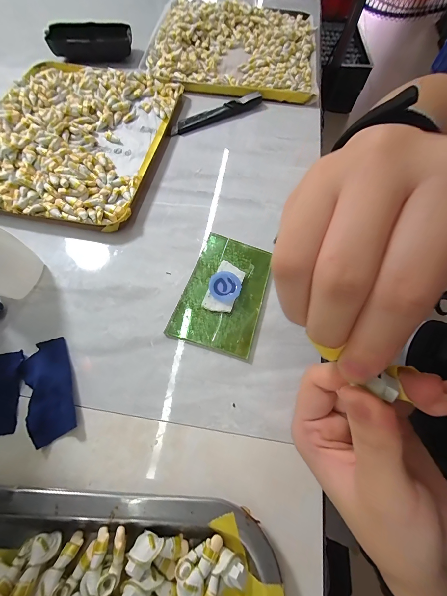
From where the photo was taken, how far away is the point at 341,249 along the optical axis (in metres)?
0.08

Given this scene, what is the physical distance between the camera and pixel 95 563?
0.13 metres

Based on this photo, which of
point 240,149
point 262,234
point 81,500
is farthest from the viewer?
point 240,149

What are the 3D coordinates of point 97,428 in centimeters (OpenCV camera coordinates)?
(-8.8, 9.2, 17.4)

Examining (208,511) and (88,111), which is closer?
(208,511)

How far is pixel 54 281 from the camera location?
0.22 metres

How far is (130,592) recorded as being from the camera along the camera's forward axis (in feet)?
0.42

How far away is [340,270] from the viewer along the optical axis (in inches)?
3.08

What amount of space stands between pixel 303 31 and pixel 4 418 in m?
0.58

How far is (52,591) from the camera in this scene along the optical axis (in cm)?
12.7

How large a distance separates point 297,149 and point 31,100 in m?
0.32

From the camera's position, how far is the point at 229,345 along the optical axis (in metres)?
0.20

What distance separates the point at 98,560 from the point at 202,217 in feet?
0.84

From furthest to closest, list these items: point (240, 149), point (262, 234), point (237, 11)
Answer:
point (237, 11) → point (240, 149) → point (262, 234)

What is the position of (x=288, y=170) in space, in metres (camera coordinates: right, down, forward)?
(0.074, -0.146, 0.283)

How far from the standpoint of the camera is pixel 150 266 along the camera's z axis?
0.23 metres

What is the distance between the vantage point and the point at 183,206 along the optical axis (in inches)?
10.11

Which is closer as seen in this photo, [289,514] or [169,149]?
[289,514]

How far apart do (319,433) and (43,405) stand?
0.18 m

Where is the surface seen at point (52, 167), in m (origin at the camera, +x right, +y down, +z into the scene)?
(-0.172, -0.131, 0.249)

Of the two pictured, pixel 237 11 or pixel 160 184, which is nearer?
pixel 160 184

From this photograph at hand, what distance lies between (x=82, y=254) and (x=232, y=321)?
152 millimetres

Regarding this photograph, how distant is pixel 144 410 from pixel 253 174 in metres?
0.26
